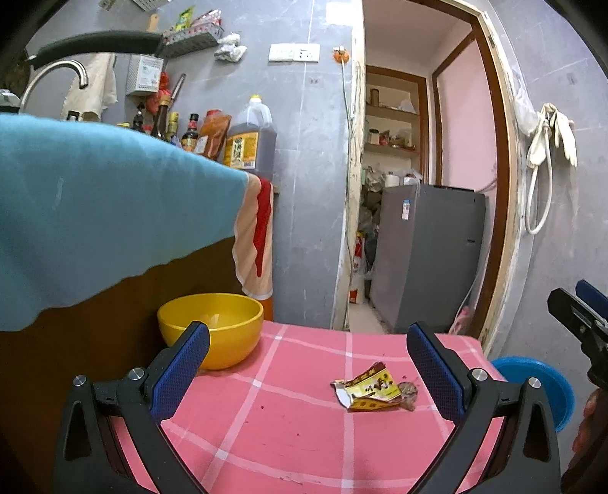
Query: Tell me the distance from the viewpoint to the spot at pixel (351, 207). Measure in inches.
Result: Roughly 27.6 inches.
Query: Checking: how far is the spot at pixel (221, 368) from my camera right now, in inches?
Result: Roughly 9.2 inches.
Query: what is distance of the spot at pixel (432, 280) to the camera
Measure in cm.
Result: Roughly 108.7 centimetres.
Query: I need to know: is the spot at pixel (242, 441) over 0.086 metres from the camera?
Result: Yes.
